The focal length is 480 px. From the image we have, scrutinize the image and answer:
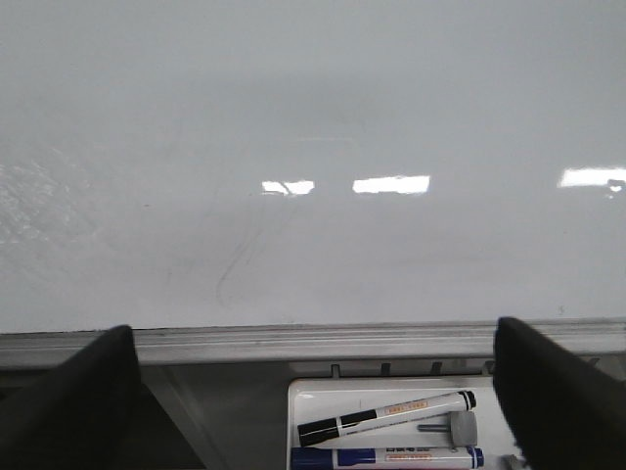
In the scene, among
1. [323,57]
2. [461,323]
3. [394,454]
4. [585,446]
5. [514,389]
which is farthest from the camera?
[394,454]

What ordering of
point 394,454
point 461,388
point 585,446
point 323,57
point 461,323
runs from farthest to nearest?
point 461,388 > point 394,454 > point 461,323 > point 323,57 > point 585,446

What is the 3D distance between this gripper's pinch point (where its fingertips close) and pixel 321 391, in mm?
291

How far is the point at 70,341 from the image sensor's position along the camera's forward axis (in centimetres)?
26.9

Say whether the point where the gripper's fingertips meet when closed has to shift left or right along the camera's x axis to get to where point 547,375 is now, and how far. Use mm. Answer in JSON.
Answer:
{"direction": "right", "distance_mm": 43}

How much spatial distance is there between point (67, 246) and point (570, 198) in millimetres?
266

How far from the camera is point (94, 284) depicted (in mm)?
264

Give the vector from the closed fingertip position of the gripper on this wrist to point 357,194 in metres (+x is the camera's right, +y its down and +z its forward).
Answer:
(0.020, -0.048, 0.133)

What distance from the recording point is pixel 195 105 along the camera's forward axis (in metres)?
0.24

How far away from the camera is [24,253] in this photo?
0.863 ft

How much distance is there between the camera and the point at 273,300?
262 millimetres

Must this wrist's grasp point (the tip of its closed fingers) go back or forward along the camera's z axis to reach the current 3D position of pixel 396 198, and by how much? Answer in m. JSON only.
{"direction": "forward", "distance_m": 0.133}

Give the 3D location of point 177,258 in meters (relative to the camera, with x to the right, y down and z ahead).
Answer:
(-0.076, 0.018, 0.260)

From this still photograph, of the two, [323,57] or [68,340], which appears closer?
[323,57]

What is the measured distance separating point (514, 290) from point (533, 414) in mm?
169

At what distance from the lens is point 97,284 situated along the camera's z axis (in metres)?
0.26

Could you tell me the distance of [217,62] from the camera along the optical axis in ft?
0.79

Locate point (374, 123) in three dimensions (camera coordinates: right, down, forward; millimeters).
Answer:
(29, -51, 243)

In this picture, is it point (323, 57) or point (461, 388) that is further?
point (461, 388)

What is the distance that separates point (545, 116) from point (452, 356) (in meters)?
0.13

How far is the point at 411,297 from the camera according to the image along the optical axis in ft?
0.85

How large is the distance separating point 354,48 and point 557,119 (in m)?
0.11

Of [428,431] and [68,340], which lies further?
[428,431]

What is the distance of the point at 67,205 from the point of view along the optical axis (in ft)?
0.84

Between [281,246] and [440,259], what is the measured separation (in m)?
0.09

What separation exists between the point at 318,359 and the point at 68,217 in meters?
0.15

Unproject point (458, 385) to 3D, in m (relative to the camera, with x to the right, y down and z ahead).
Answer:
(0.115, 0.131, 0.393)
